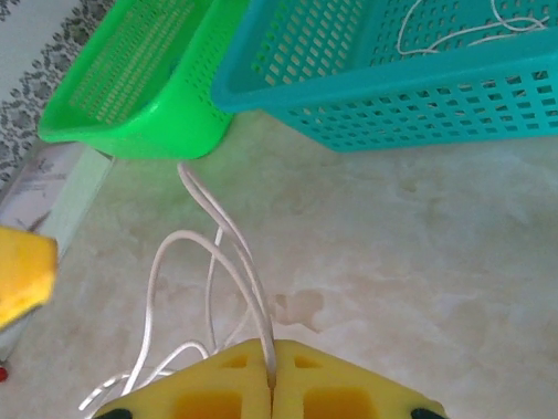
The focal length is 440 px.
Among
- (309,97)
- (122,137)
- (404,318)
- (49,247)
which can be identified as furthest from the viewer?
(122,137)

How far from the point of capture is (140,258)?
42.0 cm

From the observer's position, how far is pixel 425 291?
251 mm

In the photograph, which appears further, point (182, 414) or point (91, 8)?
point (91, 8)

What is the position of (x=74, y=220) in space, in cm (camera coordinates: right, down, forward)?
(-24.7, 1.3, 51.6)

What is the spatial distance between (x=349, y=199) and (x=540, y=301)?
13.6 cm

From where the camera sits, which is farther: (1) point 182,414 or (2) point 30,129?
(2) point 30,129

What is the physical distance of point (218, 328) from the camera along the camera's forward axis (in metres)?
0.322

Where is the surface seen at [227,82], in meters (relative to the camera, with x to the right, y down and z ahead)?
(-0.034, -0.084, 0.283)

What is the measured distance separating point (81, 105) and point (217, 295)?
342mm

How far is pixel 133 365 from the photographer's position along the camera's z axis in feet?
1.157

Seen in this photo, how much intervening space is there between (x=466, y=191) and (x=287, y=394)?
0.232 meters

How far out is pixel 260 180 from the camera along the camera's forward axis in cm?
38.0

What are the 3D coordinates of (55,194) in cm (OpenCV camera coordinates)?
(-26.9, -1.9, 51.3)

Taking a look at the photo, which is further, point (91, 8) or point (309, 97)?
point (91, 8)

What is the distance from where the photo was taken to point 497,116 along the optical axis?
23.7 centimetres

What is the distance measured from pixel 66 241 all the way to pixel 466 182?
44.4 centimetres

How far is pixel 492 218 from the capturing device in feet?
0.824

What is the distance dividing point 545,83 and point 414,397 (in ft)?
0.613

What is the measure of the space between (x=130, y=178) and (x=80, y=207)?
0.075m

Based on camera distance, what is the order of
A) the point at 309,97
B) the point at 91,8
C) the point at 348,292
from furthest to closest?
the point at 91,8, the point at 348,292, the point at 309,97

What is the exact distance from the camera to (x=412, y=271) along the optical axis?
10.31 inches

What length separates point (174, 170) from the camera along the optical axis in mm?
466
